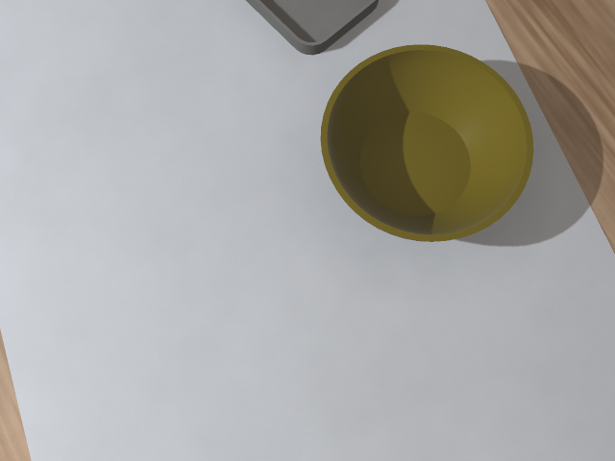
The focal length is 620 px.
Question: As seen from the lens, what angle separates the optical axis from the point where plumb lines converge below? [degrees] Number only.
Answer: 16

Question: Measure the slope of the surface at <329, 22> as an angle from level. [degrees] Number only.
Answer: 0

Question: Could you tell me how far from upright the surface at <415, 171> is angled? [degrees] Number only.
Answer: 90

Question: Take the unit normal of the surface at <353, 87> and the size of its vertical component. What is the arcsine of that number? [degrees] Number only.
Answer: 21

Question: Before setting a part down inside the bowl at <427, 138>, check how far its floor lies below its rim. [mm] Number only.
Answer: 33

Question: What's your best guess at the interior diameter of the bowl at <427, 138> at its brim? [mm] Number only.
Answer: 100

